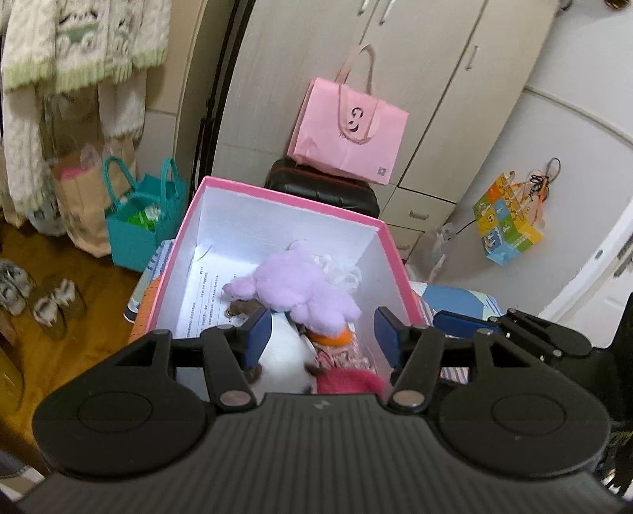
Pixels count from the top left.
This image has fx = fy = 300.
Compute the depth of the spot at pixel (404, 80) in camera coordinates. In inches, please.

33.4 in

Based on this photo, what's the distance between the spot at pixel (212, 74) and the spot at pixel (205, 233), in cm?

97.3 cm

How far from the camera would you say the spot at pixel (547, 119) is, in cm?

79.6 cm

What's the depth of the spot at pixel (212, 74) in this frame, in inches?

38.4 in

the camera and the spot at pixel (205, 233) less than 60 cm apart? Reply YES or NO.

YES

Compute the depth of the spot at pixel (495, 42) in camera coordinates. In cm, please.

74.5 cm

